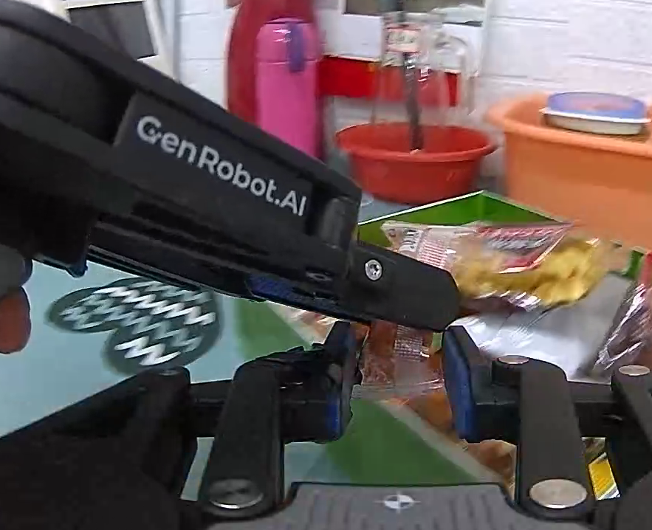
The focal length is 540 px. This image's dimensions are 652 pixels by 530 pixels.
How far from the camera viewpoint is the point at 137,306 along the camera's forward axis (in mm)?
403

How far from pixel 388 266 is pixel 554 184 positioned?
1.092ft

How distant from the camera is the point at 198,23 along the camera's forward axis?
2.637 ft

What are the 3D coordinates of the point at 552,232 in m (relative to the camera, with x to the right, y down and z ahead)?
(0.112, -0.015, 0.257)

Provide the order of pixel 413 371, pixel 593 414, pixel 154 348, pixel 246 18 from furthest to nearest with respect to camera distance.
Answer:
pixel 246 18, pixel 154 348, pixel 413 371, pixel 593 414

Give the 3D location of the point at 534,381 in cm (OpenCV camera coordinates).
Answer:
(3.5, 2.1, 8.8)

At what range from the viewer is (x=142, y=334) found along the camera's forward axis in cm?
37.0

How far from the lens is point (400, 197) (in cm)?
58.6

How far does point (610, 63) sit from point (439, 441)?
566 millimetres

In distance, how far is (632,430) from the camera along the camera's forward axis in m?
0.072

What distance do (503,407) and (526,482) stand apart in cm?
3.2

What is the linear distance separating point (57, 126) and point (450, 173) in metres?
0.526

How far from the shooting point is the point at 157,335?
0.369 meters

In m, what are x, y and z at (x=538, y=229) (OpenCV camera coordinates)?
(0.107, -0.017, 0.264)

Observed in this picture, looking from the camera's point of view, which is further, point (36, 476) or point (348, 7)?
point (348, 7)

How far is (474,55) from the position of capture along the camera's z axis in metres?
0.602

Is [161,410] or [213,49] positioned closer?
[161,410]

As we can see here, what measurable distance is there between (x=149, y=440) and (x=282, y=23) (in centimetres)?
52.4

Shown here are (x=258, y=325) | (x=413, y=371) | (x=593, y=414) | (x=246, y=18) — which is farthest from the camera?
(x=246, y=18)

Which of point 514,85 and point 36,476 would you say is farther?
point 514,85

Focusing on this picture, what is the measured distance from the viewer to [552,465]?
0.207 feet

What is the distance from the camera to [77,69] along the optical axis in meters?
0.073
